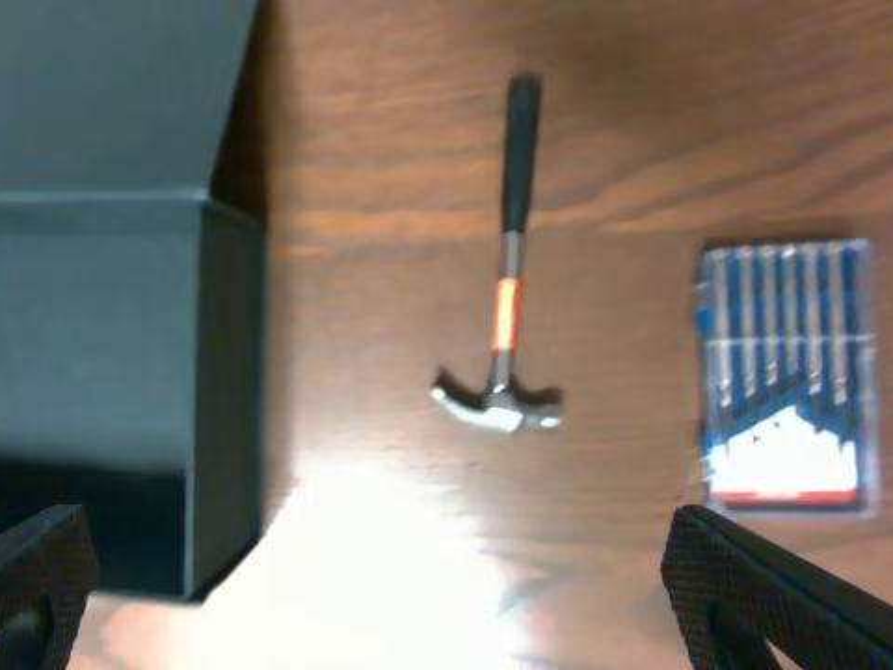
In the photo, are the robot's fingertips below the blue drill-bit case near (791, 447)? Yes
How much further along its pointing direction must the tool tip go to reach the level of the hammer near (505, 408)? 0.201 m
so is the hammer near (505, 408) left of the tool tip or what No
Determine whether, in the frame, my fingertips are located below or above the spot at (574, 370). Below
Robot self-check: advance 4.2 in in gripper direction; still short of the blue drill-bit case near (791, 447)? Yes
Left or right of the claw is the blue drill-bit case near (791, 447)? Right
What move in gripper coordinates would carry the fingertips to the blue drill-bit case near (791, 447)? Right: 0.203 m / down: 0.102 m / forward: 0.173 m
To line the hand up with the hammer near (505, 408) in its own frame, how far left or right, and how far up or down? Right: 0.068 m / down: 0.097 m
